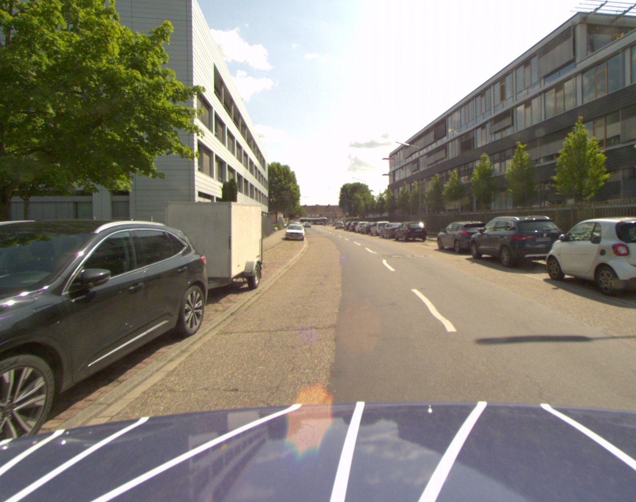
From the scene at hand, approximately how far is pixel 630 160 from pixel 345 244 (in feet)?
60.4

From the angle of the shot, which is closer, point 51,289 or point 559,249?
point 51,289

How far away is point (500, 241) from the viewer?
1105 cm

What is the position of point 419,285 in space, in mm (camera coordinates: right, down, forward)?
(2608, 861, 8851)

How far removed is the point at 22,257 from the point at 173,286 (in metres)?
1.57

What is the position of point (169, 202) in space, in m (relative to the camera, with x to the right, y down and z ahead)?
(-8.45, -2.92, 22.11)

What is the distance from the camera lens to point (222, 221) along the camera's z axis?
7.53m

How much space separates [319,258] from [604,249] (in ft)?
36.9

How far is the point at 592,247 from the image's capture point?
22.3 feet

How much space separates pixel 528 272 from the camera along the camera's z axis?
10.3 meters

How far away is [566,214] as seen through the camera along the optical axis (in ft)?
45.7

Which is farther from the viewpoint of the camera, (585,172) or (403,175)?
(403,175)

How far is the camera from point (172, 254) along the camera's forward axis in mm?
5227

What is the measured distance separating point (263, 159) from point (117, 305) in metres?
64.8

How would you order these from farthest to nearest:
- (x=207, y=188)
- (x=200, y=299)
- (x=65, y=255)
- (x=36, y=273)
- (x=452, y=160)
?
(x=452, y=160), (x=207, y=188), (x=200, y=299), (x=36, y=273), (x=65, y=255)

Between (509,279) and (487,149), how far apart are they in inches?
1258

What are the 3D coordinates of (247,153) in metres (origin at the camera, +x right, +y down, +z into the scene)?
(-8.16, -11.92, 43.99)

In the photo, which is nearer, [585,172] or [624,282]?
[624,282]

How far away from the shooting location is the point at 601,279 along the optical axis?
655cm

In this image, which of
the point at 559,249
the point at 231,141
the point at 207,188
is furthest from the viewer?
the point at 231,141

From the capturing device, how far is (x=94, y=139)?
30.5 feet

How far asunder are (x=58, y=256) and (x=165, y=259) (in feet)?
4.67

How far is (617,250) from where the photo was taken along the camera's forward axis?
618cm
